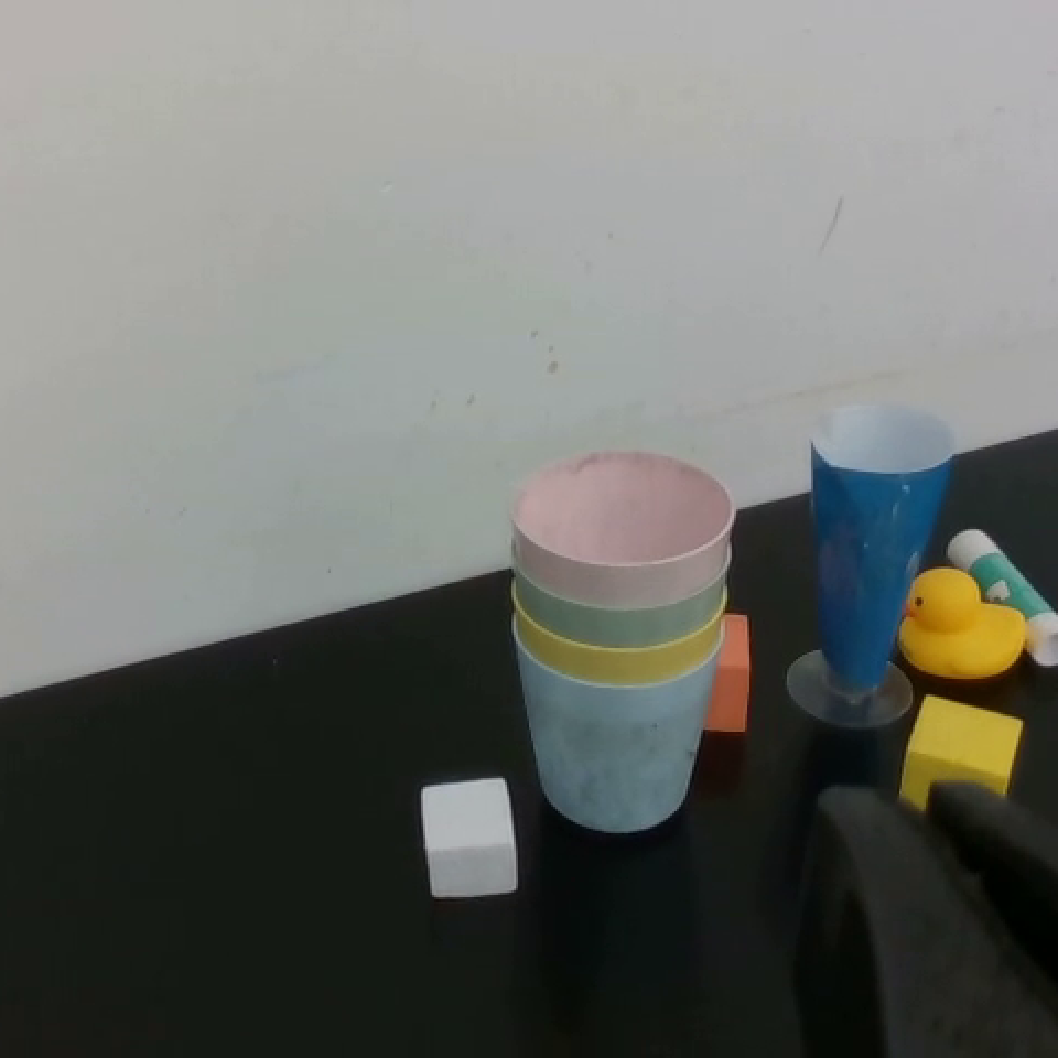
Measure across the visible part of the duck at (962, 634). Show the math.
Real span: about 4.5 cm
Edge pixels: (951, 677), (976, 584)
Apparent span = sqrt((976 - 951)^2 + (677 - 584)^2) = 96 px
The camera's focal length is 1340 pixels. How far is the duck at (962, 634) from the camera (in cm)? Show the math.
Distance from the camera = focal length * real span / apparent span = 1340 * 4.5 / 96 = 62.8 cm
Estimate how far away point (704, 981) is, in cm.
48.5
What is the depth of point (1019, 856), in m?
0.099
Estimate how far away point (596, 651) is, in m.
0.481
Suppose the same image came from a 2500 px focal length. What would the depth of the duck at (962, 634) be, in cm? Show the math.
Distance from the camera = focal length * real span / apparent span = 2500 * 4.5 / 96 = 117.2 cm
